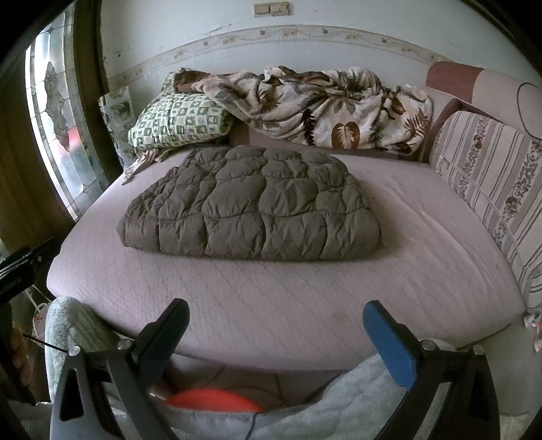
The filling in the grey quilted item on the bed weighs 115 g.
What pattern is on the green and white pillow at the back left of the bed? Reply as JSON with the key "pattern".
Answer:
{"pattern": "checked"}
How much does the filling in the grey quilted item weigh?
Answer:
115 g
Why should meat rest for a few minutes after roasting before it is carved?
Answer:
Resting helps the meat hold on to its juices when it is cut.
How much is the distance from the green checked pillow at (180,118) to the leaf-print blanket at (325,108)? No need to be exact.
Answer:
56 cm
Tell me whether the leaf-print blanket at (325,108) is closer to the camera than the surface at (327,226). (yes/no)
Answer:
No
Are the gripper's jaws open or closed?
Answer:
They are open.
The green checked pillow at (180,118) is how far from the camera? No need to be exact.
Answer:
65 cm
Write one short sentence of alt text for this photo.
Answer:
A wide-angle view of a bed with a quilted grey item, a pillow and a patterned blanket on it.
